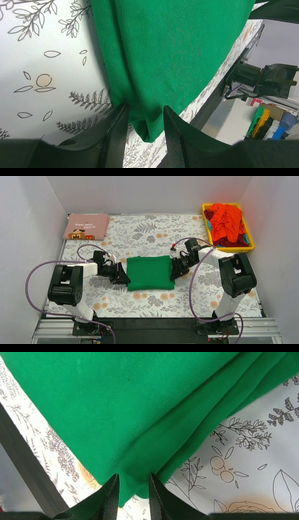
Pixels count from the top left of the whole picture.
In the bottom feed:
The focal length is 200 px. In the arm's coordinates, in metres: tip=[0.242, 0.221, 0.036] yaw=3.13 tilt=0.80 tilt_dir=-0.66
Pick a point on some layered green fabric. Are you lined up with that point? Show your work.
Layered green fabric: at (125, 388)
Going straight down, the gripper lands at: (135, 476)
Error right in the image ≈ -0.008 m
Error up in the image ≈ 0.063 m
Image right, in the arm's axes = (cos(yaw), sin(yaw)) = (cos(3.13), sin(3.13)) = (-1.000, 0.012)
Image up, in the arm's axes = (-sin(yaw), cos(yaw)) = (-0.012, -1.000)
Move = error right × image right + error up × image up = -0.008 × (-1.000, 0.012) + 0.063 × (-0.012, -1.000) = (0.007, -0.063) m
Target = tip + move = (0.242, 0.221) + (0.007, -0.063) = (0.249, 0.158) m
Distance to move = √(0.007² + (-0.063)²) = 0.063 m
Lined up (within 0.02 m)? 0.063 ≥ 0.02, so no
